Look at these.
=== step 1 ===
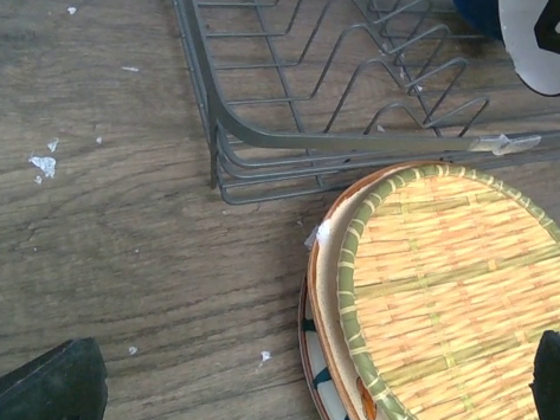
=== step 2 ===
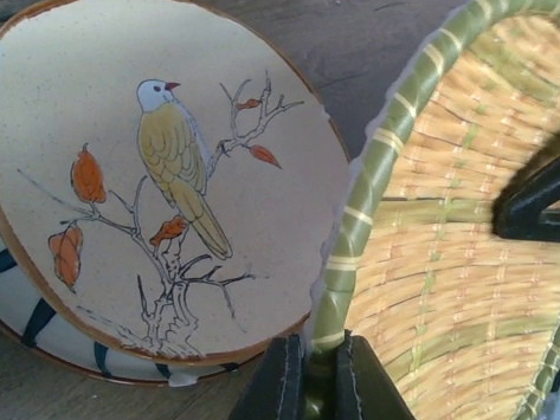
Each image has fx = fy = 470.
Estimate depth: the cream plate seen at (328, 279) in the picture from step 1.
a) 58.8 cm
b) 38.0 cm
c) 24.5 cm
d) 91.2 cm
c
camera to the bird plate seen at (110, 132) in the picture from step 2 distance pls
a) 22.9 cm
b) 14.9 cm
a
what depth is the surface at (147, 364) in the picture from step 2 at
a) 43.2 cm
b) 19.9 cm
b
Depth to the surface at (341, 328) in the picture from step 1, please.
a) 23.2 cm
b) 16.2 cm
a
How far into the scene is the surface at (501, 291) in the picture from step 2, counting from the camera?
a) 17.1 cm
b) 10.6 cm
a
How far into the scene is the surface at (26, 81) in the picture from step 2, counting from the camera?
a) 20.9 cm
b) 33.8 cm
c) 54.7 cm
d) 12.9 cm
a
